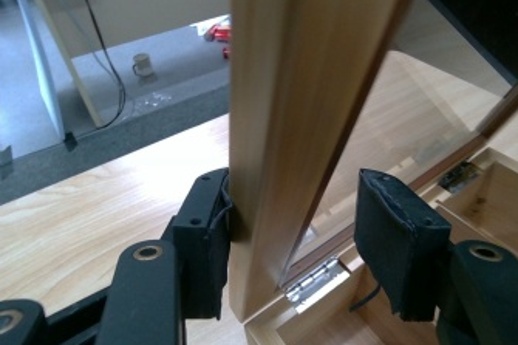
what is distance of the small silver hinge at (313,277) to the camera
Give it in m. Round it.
0.19 metres
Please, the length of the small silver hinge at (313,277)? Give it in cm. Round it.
4 centimetres
